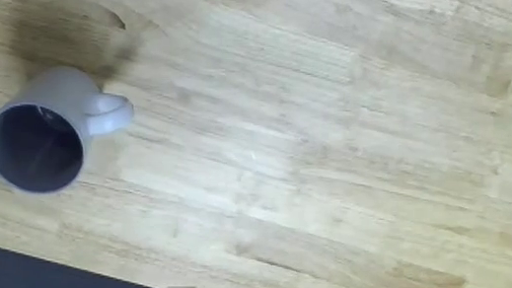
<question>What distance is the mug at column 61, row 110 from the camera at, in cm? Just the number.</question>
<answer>58.8</answer>
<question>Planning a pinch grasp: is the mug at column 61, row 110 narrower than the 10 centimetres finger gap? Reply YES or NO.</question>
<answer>NO.</answer>
